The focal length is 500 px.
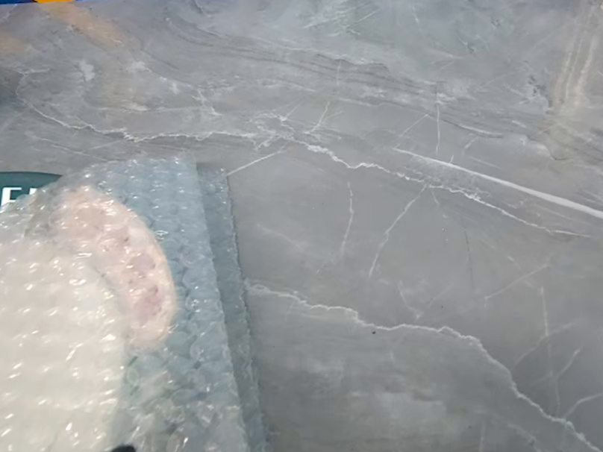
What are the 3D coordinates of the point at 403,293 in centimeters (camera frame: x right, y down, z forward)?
(4.6, 2.7, 21.9)

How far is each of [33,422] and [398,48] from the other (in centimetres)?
28.7

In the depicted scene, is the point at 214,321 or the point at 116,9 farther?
the point at 116,9

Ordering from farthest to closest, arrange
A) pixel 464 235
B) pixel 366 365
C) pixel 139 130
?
1. pixel 139 130
2. pixel 464 235
3. pixel 366 365

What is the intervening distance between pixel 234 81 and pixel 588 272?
237 mm

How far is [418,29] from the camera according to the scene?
357mm

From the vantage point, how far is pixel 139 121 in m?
0.315

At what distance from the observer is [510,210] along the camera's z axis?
24.2 centimetres

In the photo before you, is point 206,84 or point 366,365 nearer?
point 366,365

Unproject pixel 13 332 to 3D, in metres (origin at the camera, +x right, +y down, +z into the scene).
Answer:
(-0.090, 0.031, 0.185)

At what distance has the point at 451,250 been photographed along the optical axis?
230 millimetres

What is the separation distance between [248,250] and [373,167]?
80 mm

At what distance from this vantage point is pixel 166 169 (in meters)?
0.243

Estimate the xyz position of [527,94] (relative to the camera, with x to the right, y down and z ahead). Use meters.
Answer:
(0.145, -0.079, 0.298)

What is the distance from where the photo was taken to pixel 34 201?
23.7 cm

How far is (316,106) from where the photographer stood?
310mm

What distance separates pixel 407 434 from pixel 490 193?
0.125m

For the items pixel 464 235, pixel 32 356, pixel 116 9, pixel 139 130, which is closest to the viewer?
pixel 32 356

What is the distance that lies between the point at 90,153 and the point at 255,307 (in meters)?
0.142

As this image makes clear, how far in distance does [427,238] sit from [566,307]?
69 millimetres

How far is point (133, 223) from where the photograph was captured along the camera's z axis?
0.218 meters

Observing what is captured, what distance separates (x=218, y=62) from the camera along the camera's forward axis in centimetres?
34.9

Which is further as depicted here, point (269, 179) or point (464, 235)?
point (269, 179)
